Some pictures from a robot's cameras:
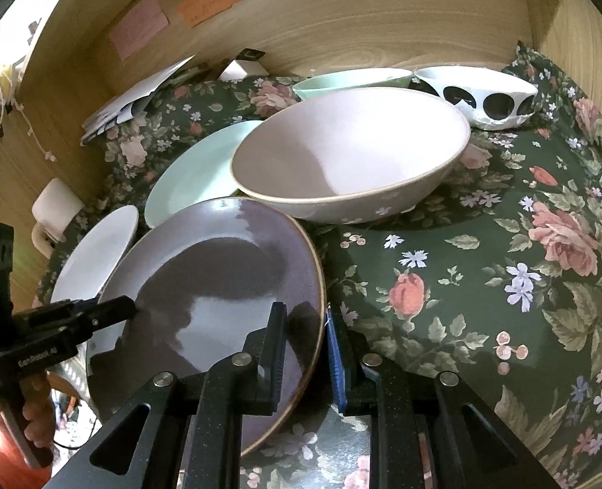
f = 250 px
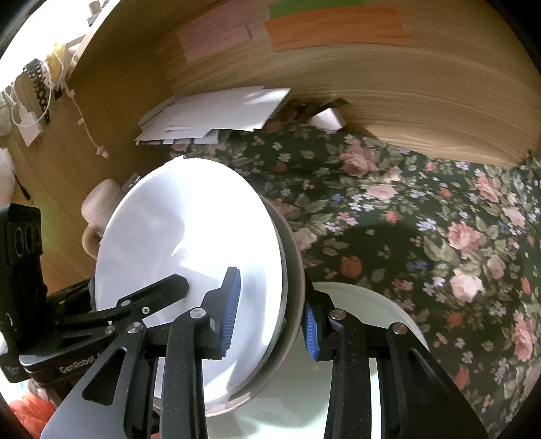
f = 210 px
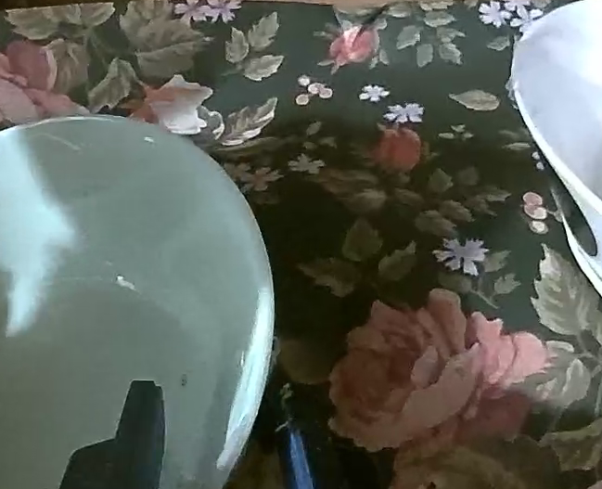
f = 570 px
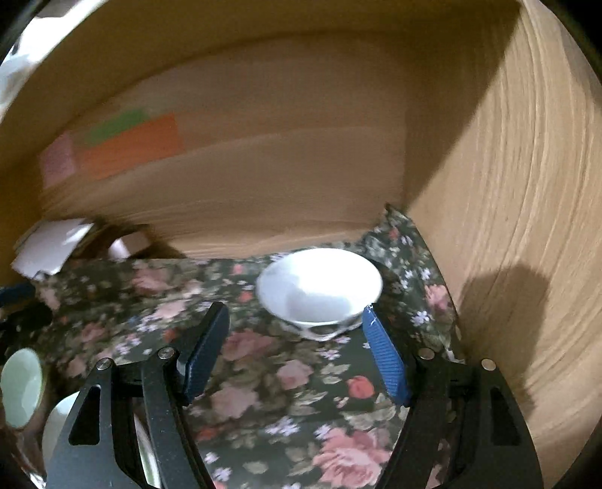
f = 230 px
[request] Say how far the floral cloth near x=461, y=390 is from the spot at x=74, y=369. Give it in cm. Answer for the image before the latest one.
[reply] Straight line: 11.0cm.
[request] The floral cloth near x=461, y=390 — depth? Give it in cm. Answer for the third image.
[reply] 14.0cm.
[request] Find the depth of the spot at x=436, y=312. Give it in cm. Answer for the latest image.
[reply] That's 19.6cm.
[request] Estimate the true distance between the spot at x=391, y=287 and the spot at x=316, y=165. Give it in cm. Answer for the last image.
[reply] I get 19.6cm.
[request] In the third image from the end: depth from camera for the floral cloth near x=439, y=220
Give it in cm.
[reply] Roughly 20.1cm.
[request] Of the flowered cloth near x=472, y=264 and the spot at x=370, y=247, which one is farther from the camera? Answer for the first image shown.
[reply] I think the spot at x=370, y=247.
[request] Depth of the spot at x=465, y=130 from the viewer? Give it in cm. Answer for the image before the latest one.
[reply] I'd say 20.4cm.
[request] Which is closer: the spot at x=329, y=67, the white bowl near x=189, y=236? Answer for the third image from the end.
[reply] The white bowl near x=189, y=236, by the look of it.
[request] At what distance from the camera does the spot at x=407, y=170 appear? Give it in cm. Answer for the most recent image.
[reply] 28.5cm, roughly.
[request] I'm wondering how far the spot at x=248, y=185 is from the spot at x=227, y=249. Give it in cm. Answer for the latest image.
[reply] Around 11.4cm.
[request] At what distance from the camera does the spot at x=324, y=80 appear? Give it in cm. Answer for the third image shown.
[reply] Depth: 23.3cm.
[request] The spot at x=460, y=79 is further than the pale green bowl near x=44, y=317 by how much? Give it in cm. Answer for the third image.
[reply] The spot at x=460, y=79 is 5.3cm farther back.
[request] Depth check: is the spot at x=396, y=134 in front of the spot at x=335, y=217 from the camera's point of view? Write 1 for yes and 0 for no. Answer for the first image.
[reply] 0
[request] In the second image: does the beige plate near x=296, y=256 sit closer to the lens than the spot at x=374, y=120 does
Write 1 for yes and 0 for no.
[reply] 1
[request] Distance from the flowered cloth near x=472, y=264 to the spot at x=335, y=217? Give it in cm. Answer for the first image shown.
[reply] The distance is about 7.5cm.
